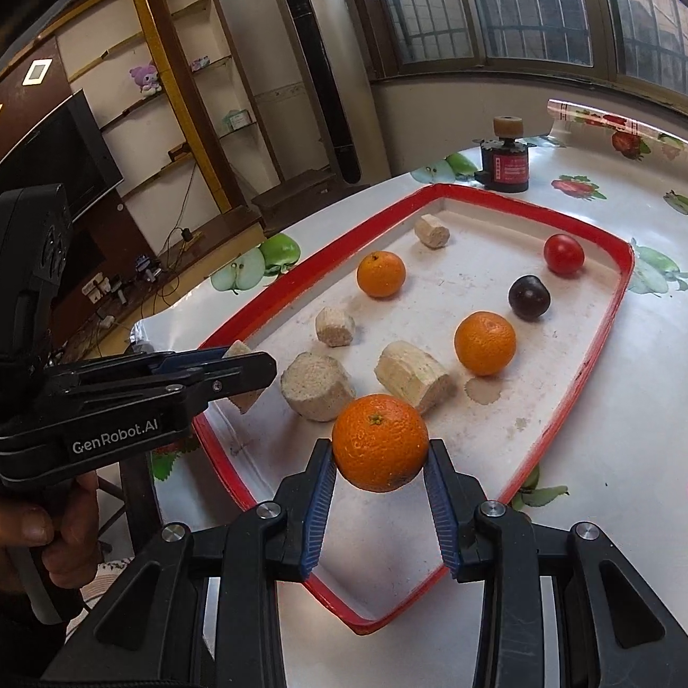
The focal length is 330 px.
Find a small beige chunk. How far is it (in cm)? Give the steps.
Pixel: (317, 390)
Edge pixels: (293, 410), (340, 363)
Span in pixels = sqrt((340 - 293)^2 + (410 - 363)^2) = 66 px
Actual span: about 3.4 cm
Distance from the camera = focal length * actual span / span in pixels = 330 * 3.4 / 66 = 17.0 cm
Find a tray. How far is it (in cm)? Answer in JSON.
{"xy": [379, 560], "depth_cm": 13.0}
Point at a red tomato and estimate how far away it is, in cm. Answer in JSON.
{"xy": [564, 254], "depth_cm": 19.7}
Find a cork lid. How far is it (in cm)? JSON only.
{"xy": [508, 127], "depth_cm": 25.9}
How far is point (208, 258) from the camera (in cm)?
145.6
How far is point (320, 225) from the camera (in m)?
0.31
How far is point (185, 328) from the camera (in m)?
0.26
